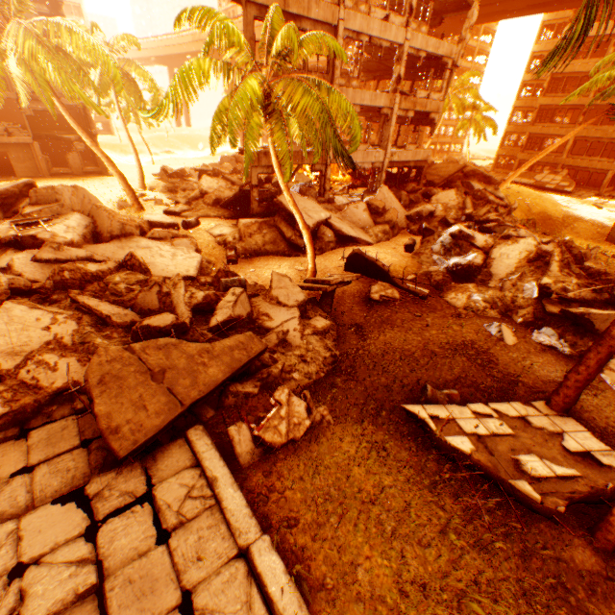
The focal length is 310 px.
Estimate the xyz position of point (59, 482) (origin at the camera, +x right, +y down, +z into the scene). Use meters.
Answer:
(-4.28, 3.02, 5.30)

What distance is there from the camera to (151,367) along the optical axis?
248 inches

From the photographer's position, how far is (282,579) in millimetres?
4172

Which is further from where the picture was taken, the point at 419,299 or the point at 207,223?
the point at 207,223

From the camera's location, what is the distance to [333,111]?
1055 cm

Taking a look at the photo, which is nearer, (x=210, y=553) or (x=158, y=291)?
(x=210, y=553)

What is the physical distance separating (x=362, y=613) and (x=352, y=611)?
0.14 metres

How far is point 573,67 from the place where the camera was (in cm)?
3403

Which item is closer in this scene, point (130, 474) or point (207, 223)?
point (130, 474)

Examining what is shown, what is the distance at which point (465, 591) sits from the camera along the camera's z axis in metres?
4.37

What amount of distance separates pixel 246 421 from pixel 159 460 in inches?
65.4

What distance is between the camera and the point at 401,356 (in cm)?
969

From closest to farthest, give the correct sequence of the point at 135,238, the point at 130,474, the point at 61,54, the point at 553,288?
the point at 130,474
the point at 553,288
the point at 135,238
the point at 61,54

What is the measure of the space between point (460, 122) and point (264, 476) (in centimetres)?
4519

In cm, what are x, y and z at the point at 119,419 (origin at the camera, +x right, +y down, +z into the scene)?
(-331, 198, 543)

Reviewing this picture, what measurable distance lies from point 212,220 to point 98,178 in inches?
762

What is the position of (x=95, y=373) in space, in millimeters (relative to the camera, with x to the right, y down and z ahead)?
(-3978, 1236, 5773)

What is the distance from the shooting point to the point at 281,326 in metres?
9.58

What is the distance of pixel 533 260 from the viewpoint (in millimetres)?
12547

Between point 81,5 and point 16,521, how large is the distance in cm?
8428

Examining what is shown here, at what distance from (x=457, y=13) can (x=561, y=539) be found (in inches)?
1128

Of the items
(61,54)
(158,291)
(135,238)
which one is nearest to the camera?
(158,291)

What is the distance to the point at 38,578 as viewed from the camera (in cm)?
409
